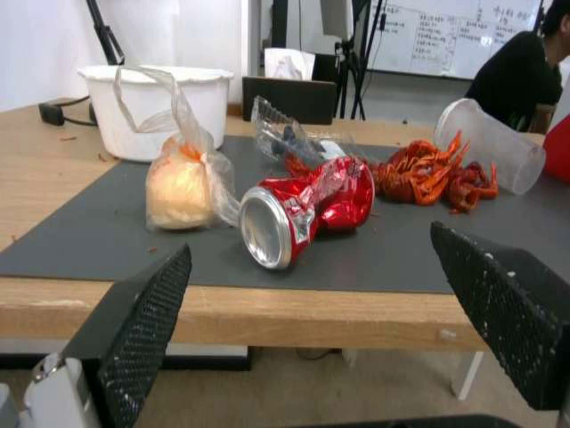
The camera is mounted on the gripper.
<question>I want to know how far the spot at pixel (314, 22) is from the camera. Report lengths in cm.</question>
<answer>239.6</answer>
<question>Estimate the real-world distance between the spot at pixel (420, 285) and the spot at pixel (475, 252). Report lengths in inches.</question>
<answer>6.5</answer>
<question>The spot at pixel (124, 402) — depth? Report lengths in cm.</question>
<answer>7.3</answer>
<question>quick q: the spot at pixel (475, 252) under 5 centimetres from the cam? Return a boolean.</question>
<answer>false</answer>
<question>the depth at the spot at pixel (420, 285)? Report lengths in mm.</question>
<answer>243</answer>
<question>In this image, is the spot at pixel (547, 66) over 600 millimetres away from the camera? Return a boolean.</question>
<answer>true</answer>
